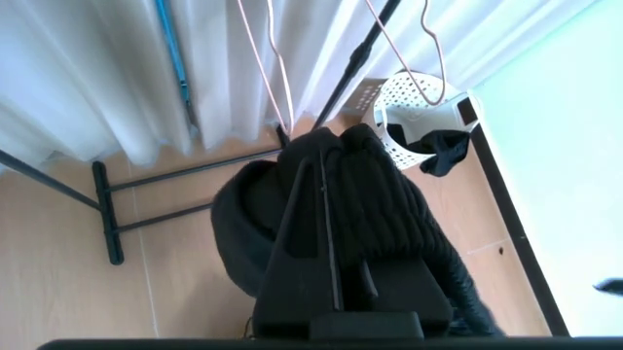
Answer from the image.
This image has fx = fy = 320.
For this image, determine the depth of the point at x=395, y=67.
1.256 m
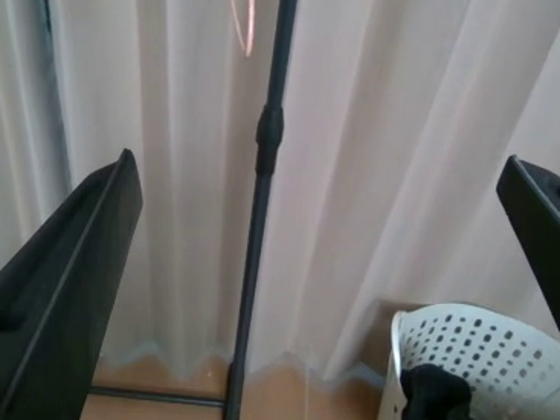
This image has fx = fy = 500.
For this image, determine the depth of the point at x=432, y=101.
0.762 m
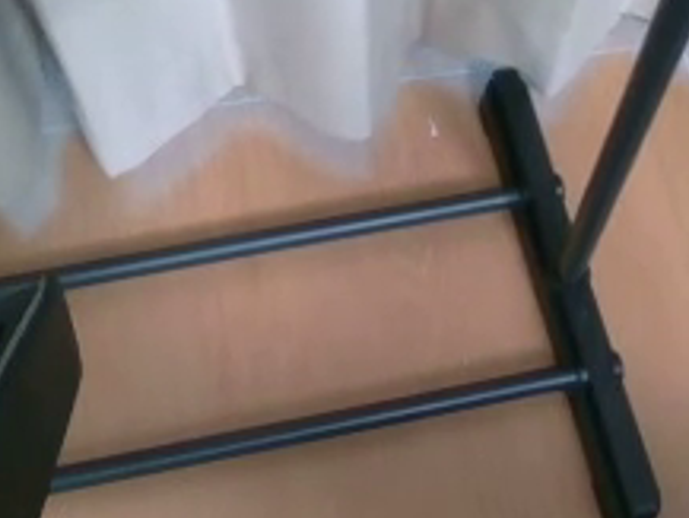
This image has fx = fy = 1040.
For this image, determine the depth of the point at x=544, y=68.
0.884 m
